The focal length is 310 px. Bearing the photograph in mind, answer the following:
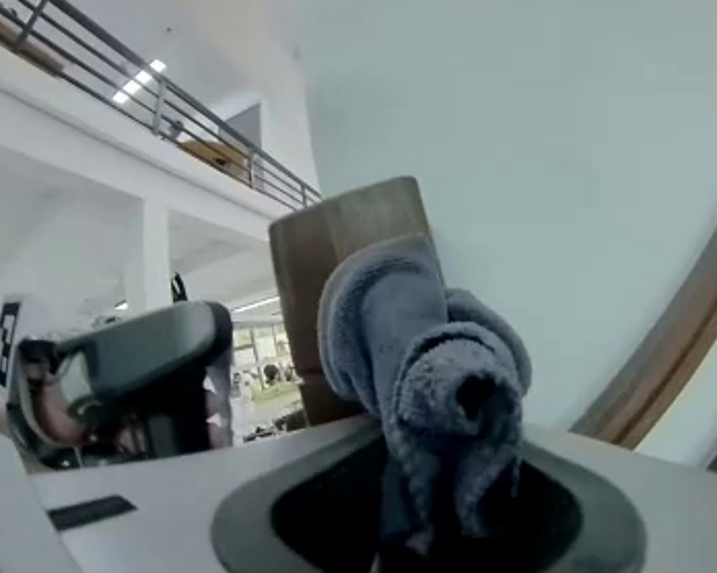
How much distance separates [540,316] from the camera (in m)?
0.34

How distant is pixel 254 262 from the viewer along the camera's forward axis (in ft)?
14.53

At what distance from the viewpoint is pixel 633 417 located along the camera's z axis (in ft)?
0.76

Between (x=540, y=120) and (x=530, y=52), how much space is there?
5.31 inches

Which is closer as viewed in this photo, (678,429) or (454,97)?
(678,429)

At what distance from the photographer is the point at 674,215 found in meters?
0.28

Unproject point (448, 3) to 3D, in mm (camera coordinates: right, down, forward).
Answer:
(128, -507, 417)

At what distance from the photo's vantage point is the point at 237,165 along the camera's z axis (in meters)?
3.88

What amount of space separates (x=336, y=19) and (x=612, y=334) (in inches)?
28.05

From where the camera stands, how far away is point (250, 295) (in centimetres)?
527.6

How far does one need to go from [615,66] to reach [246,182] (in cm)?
417.2

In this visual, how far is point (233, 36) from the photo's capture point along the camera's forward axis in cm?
380.0

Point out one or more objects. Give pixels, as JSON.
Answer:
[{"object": "grey-blue cloth", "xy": [423, 365]}]

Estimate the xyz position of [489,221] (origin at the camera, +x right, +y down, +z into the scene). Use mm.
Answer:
(167, -85, 371)

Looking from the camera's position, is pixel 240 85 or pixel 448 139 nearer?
pixel 448 139

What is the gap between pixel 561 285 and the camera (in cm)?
33.2

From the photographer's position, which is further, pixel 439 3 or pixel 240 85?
pixel 240 85

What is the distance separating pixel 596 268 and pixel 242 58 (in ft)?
18.14
